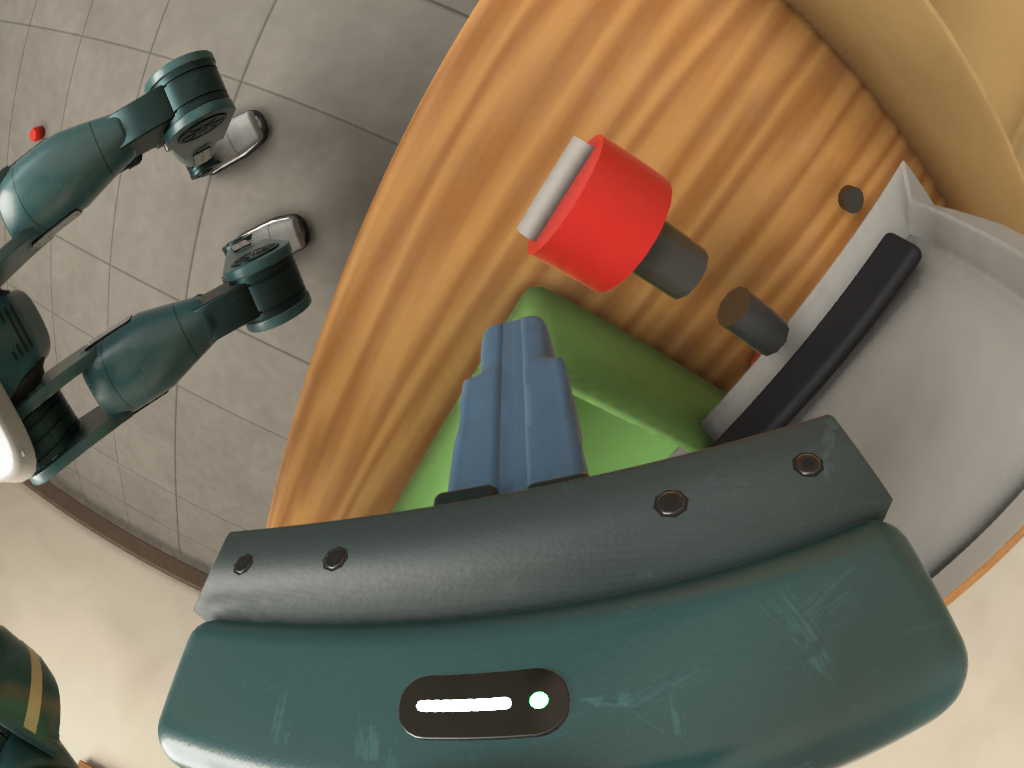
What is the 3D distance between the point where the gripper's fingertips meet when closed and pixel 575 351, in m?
0.060

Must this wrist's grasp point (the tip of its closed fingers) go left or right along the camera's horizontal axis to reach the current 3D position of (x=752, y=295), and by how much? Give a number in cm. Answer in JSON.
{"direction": "right", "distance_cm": 8.7}

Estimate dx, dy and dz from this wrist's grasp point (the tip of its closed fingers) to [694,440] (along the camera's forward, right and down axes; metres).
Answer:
(0.049, 0.082, 0.039)

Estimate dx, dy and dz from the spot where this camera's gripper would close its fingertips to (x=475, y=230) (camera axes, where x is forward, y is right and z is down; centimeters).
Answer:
(8.9, -2.2, -7.1)

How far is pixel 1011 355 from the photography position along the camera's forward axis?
0.283 ft

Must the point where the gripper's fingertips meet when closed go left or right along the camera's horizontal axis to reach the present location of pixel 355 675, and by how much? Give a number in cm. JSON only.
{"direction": "left", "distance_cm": 2.2}

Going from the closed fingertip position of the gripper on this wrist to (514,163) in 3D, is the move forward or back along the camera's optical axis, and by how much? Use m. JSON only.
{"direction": "forward", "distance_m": 0.069}

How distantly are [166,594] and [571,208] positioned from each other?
230.7 centimetres

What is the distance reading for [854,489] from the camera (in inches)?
1.90

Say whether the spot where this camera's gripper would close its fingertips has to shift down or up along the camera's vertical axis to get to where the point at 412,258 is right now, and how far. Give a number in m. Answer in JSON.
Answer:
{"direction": "up", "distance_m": 0.058}

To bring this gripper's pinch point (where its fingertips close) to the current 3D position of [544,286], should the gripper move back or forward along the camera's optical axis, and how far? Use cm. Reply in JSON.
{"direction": "forward", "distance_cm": 10.8}

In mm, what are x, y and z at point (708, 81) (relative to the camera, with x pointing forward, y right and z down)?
(191, 103, -159)

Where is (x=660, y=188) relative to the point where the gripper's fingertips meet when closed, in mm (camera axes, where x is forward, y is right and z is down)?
(-27, 42, -46)

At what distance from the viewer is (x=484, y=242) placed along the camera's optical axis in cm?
24.5

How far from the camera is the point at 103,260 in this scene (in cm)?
92.1

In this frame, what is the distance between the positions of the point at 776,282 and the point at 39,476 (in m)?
0.803

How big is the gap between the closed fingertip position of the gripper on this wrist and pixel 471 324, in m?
0.126

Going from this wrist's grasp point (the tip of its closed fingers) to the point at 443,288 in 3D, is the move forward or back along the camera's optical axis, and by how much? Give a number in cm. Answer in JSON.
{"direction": "forward", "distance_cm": 10.8}

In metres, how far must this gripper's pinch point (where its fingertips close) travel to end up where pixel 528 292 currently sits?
0.107

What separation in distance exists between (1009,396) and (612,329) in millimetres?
205
